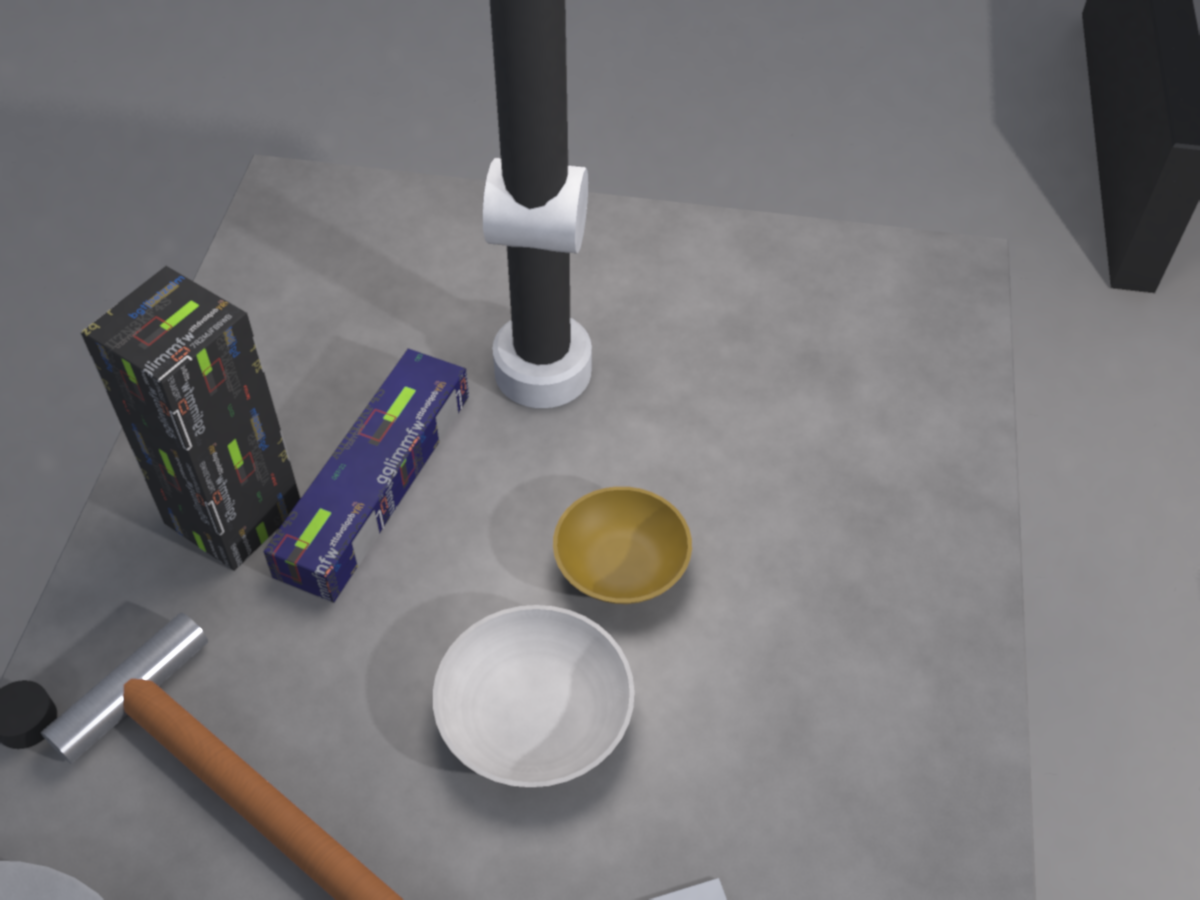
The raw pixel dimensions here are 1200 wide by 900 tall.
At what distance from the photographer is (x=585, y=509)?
933 mm

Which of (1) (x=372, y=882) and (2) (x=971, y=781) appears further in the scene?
(2) (x=971, y=781)

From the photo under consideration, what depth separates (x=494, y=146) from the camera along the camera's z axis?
2.332 metres

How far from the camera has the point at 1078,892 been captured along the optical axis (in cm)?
153.9

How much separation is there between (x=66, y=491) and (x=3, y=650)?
0.828ft

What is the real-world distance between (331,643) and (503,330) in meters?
0.273

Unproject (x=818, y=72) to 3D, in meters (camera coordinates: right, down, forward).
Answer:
(0.402, -0.694, 2.466)

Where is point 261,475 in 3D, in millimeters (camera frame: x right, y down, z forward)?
(-226, 17, 894)

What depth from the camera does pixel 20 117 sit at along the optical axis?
2.369 m

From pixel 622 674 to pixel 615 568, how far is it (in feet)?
0.307

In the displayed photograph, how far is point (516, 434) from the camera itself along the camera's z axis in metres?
0.999

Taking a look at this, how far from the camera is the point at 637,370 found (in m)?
1.038

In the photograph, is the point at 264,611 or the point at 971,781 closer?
the point at 971,781

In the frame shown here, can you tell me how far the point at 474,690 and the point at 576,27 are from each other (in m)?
1.936

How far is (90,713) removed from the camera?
2.720 ft

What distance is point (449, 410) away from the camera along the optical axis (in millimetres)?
990

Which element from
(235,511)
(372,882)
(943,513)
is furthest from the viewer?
(943,513)
